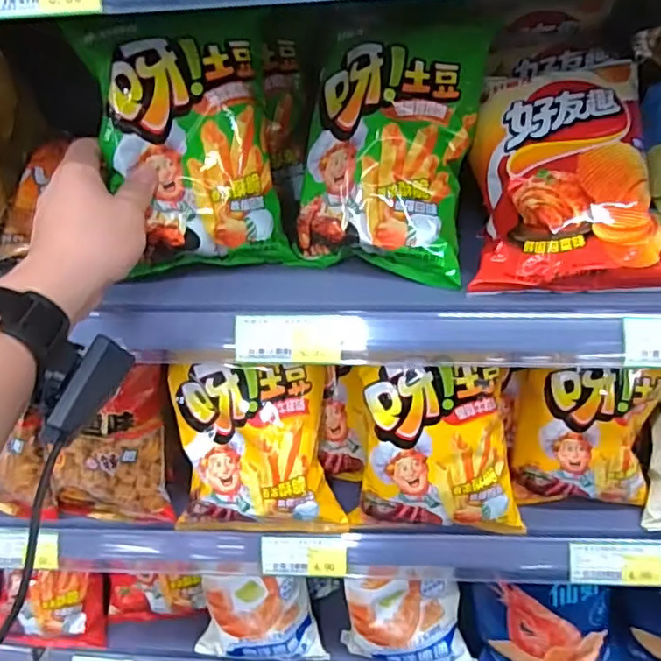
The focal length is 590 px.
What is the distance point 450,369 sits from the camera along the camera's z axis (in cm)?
51.1

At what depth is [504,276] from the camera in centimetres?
45.4

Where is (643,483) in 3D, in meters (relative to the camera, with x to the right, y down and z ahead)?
(0.299, 0.147, 0.570)

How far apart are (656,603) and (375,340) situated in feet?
1.44

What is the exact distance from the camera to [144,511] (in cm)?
61.1

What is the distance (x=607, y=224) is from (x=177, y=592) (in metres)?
0.69

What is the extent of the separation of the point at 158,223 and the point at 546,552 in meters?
0.51

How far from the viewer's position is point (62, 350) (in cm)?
37.0

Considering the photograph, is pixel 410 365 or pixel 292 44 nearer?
pixel 410 365

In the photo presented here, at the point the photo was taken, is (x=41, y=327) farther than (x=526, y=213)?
No

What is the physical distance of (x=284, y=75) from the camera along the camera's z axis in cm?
57.8

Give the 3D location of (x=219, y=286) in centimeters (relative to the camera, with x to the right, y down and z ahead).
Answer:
(-9.8, -3.9, 52.3)

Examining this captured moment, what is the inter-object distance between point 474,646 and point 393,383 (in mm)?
418

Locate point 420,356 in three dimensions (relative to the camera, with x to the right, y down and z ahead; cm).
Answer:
(7.8, 2.3, 51.1)

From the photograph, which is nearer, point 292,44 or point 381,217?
point 381,217

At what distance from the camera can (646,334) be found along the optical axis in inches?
17.21

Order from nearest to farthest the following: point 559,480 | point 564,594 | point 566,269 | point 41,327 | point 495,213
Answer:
point 41,327
point 566,269
point 495,213
point 559,480
point 564,594

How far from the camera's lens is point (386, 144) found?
18.57 inches

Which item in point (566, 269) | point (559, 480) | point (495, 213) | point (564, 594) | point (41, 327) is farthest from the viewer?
point (564, 594)

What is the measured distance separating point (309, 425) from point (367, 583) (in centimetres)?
23.7

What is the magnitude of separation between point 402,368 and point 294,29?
344 mm

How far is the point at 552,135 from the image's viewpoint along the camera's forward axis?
1.526 ft

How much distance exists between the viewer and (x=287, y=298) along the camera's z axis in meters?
0.53
